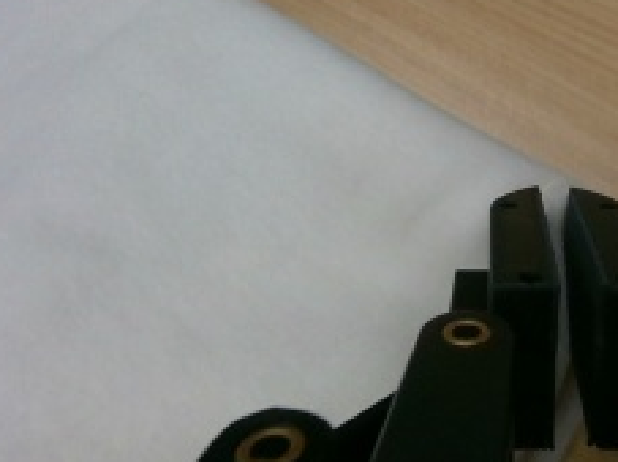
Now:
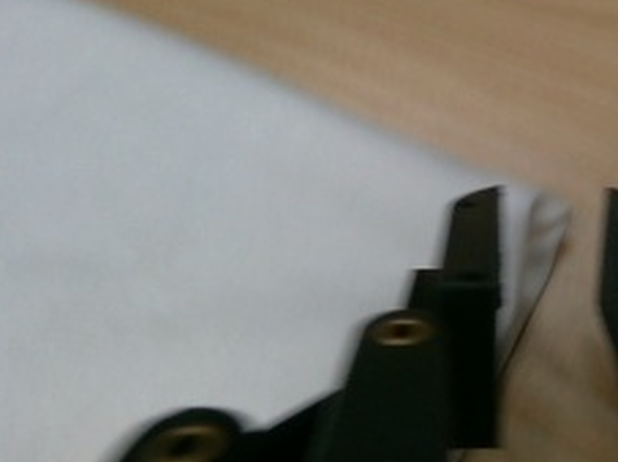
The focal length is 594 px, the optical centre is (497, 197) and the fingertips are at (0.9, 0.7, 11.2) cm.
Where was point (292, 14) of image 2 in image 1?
out of view
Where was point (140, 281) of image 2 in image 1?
[168, 267]
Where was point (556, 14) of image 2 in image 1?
out of view
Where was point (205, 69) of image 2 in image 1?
[266, 26]
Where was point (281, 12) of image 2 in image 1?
out of view
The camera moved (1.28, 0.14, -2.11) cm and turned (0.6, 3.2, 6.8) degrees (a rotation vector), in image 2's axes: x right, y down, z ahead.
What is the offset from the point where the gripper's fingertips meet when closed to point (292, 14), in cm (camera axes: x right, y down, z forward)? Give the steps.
Same point in image 1: out of view, so can't triangulate
Depth by eye ~ 18.6 cm
Right of the camera = (x - centre x) * depth / focal length = (292 - 497) * 18.6 / 594 = -6.4 cm
Down from the camera = (y - centre y) * depth / focal length = (14 - 197) * 18.6 / 594 = -5.7 cm
From the fingertips = (right, down, depth) - fingertips = (-6.4, -5.7, 18.6) - (0.9, 0.7, 11.2) = (-7.3, -6.4, 7.4) cm
Between the fingers? no
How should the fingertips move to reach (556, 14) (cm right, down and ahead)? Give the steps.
Same point in image 1: out of view, so can't triangulate
Depth by eye ~ 17.7 cm
Right of the camera = (x - centre x) * depth / focal length = (556 - 497) * 17.7 / 594 = 1.8 cm
Down from the camera = (y - centre y) * depth / focal length = (14 - 197) * 17.7 / 594 = -5.5 cm
From the fingertips = (right, down, depth) - fingertips = (1.8, -5.5, 17.7) - (0.9, 0.7, 11.2) = (0.9, -6.2, 6.5) cm
Between the fingers? no
